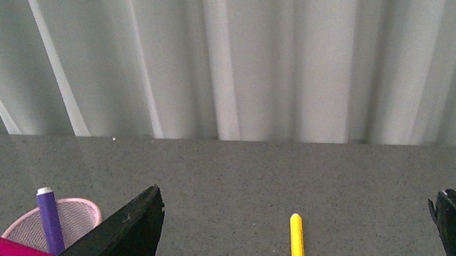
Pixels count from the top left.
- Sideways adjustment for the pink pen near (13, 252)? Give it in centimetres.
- 24 cm to the left
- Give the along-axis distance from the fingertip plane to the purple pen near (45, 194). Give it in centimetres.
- approx. 18 cm
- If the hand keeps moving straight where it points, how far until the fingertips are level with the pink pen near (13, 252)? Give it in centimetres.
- approx. 13 cm
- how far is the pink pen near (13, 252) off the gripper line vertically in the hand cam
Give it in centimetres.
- 19 cm down
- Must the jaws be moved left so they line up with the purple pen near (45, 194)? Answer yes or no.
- yes
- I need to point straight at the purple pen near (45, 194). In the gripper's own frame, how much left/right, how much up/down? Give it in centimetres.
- 24 cm to the left and 17 cm down
